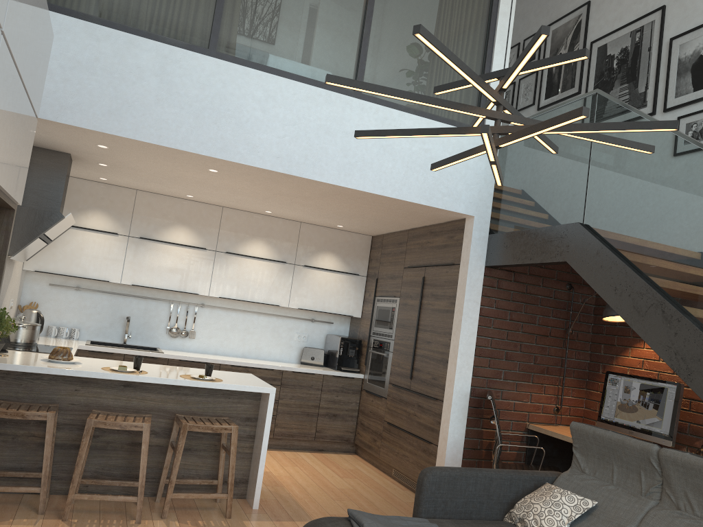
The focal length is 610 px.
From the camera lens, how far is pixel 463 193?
5021 mm

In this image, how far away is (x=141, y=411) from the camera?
4.24 meters

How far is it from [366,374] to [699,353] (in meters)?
3.83

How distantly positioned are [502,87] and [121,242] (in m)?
4.82

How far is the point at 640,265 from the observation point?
364 centimetres

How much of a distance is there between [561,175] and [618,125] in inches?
105

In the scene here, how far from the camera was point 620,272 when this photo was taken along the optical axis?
12.2 ft

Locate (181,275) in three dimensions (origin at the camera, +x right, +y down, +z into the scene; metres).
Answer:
(-1.72, 0.12, 6.17)

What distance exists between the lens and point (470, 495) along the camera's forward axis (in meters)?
3.44

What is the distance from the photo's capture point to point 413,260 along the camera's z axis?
5942 mm

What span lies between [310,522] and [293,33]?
3396 millimetres

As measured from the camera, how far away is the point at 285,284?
259 inches

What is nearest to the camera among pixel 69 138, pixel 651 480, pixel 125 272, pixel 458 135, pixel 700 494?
pixel 458 135

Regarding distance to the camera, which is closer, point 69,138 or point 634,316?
point 634,316

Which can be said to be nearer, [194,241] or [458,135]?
[458,135]

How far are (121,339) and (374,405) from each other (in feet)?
8.77

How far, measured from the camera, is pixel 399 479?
5.58m

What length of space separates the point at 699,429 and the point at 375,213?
305 centimetres

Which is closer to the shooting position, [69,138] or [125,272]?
[69,138]

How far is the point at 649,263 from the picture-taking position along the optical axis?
3583 millimetres

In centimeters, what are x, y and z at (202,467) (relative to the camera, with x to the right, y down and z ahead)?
(-107, 147, 438)

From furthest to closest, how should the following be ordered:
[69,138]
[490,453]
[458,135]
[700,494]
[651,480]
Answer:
[490,453] → [69,138] → [651,480] → [700,494] → [458,135]

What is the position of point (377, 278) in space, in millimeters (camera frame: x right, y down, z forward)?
(289, 161, 6660)
